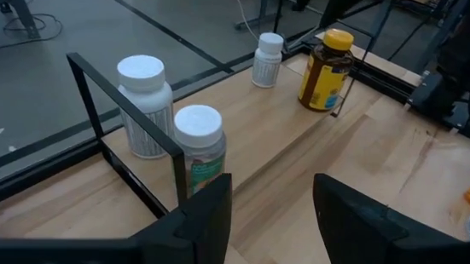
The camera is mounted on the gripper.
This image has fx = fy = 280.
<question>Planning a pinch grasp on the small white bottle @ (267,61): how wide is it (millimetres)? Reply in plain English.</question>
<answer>Just about 49 mm.</answer>
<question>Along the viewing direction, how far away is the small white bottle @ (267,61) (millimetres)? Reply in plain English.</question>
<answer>509 mm from the camera.</answer>
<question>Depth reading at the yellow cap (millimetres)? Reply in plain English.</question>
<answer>Depth: 430 mm.</answer>
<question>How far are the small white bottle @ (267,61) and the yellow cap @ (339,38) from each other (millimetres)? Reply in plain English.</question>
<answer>~134 mm</answer>
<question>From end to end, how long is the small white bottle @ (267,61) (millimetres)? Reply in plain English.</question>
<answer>Best guess, 102 mm.</answer>
